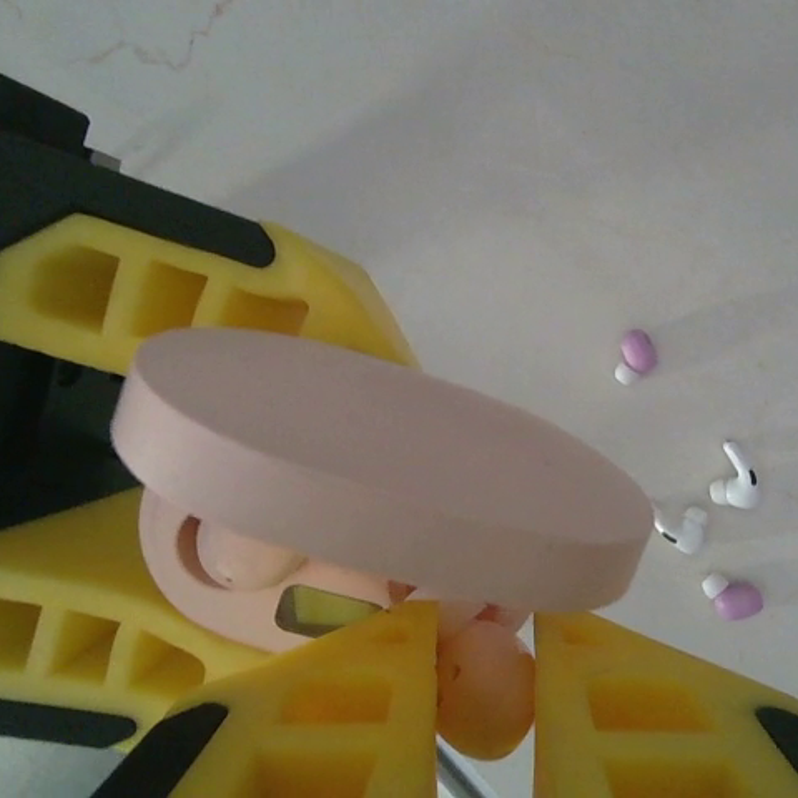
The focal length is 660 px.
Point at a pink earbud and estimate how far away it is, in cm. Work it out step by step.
Pixel: (484, 699)
Edge pixels: (485, 620), (485, 760)
Size in the image = 760 - 620 = 140 px
Actual size ≈ 1.8 cm
Distance = focal length × actual size / size in the image = 660 × 1.8 / 140 = 8.5 cm
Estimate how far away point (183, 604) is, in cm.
9.3
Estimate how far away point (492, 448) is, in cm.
7.0
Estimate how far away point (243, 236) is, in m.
0.09
